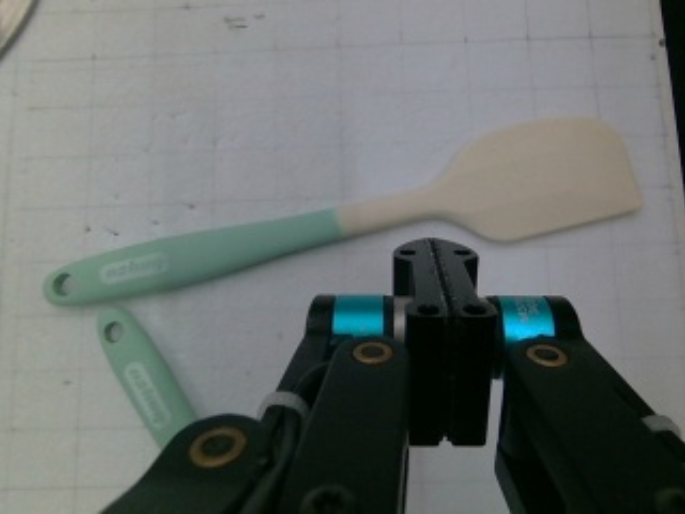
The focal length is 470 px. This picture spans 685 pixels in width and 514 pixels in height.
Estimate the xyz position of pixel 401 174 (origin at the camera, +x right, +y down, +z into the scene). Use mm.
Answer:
(22, -30, 167)

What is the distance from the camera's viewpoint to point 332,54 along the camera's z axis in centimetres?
17.6

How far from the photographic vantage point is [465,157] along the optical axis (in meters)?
0.165

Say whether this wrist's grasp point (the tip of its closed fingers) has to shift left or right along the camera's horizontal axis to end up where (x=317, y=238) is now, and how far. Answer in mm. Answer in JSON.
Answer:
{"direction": "left", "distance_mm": 28}

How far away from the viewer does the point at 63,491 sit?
169 mm

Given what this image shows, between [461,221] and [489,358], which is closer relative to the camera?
[489,358]

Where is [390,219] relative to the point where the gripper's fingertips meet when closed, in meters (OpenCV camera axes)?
(-0.003, -0.021, 0.053)

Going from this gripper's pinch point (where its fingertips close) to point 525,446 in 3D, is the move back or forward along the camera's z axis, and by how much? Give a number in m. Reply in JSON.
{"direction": "back", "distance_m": 0.048}

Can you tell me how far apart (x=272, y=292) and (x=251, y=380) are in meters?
0.031

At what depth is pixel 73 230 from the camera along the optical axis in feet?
0.590

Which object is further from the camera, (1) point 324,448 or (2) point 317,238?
(2) point 317,238

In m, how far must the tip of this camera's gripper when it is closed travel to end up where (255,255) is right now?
0.075

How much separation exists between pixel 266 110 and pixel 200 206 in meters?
0.043

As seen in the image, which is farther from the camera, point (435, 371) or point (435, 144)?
point (435, 144)

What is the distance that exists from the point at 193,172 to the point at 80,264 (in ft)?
0.166

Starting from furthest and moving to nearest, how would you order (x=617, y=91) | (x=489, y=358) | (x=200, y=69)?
1. (x=200, y=69)
2. (x=617, y=91)
3. (x=489, y=358)

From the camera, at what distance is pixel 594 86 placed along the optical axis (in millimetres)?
163

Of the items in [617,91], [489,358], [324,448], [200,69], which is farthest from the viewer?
[200,69]

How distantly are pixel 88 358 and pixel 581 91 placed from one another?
0.203m

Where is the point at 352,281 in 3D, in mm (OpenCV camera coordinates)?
(4, 9, 165)

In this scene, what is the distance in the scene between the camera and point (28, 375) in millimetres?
175

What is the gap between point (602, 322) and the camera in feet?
0.501

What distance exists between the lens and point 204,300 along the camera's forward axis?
0.560ft

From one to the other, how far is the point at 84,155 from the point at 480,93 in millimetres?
150

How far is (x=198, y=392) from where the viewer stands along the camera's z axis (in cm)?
16.7

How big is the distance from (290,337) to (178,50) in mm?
117

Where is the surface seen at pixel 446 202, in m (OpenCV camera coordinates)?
(0.037, -0.020, 0.164)
